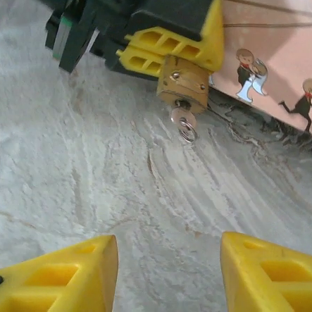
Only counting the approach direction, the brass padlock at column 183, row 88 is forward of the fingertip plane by 0.078 metres.
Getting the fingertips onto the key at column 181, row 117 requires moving 0.007 metres to the right, 0.018 metres up and 0.076 metres forward.
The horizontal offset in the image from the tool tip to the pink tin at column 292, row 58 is 0.070 metres to the right.
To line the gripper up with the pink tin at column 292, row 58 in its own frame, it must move 0.048 metres up.
